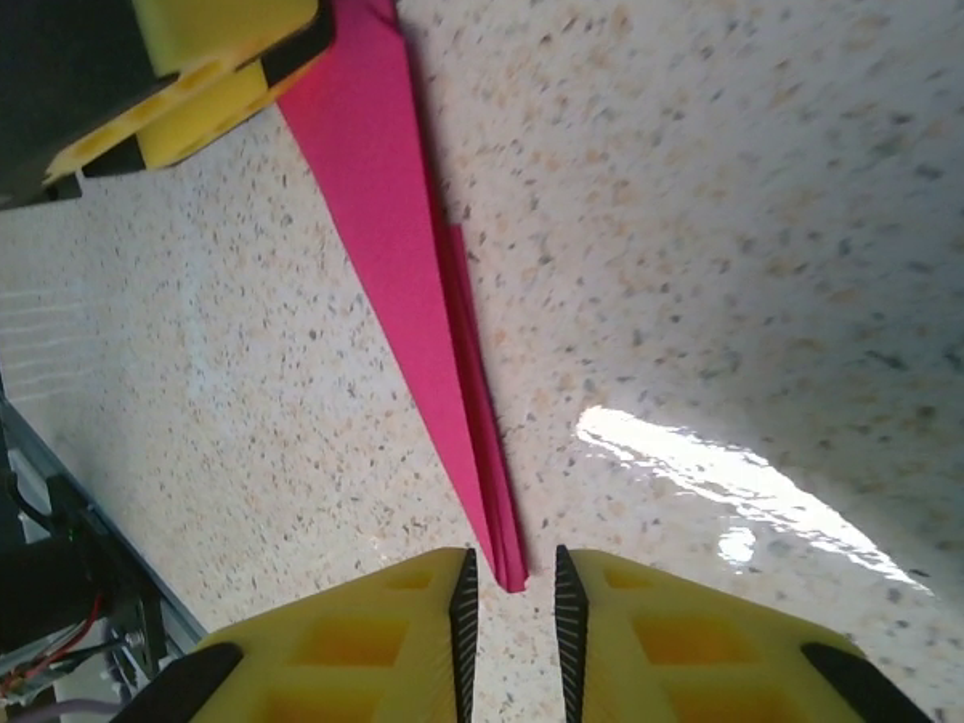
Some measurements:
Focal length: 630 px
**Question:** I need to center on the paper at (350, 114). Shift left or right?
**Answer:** left

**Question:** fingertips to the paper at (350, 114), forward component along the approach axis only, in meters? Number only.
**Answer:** 0.103

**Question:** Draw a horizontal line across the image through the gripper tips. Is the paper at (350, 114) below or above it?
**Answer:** above

